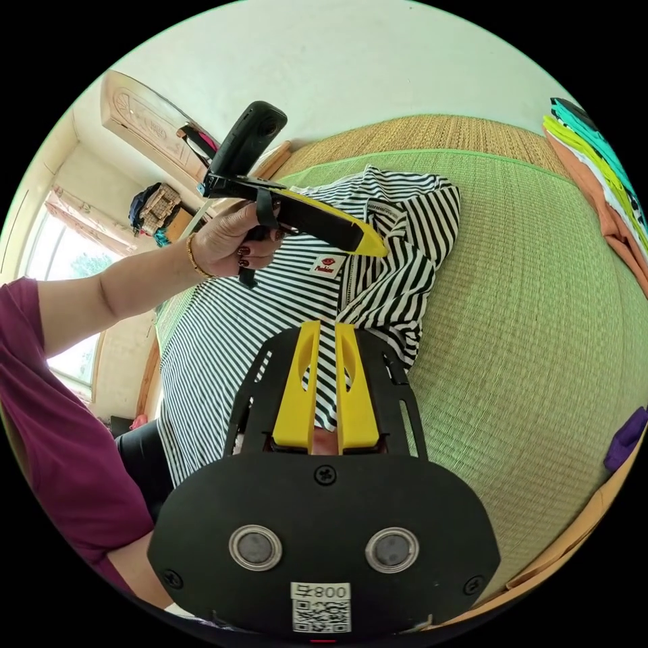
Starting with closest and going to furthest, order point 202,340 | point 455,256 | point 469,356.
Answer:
point 469,356, point 455,256, point 202,340

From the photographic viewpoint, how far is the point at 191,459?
26.8 cm

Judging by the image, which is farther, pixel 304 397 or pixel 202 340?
pixel 202 340

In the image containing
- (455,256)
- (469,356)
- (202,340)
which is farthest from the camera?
(202,340)

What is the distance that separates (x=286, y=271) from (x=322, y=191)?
0.231 m

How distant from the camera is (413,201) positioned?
0.212 m

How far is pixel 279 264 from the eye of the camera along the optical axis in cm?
33.6

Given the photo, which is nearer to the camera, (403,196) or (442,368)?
(442,368)

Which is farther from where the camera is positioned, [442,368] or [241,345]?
[241,345]

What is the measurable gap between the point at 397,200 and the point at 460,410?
11.70 inches

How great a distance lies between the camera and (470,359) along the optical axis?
0.141 m

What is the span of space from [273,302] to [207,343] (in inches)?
8.36

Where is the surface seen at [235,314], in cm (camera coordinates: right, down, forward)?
(-18.0, -3.1, 35.8)

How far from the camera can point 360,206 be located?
28.0cm

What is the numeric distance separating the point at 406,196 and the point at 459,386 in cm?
27.6

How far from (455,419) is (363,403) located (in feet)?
0.413

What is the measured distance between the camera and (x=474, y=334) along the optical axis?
0.145 metres

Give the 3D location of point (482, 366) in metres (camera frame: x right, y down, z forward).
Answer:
(0.145, 0.034, 0.132)

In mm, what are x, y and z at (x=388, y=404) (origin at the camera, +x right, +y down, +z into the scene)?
(26, 31, 70)

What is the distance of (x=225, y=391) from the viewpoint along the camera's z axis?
28.9 cm

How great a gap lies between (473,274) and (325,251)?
0.213 meters

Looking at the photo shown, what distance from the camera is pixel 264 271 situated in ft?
1.160

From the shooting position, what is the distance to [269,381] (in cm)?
7.8
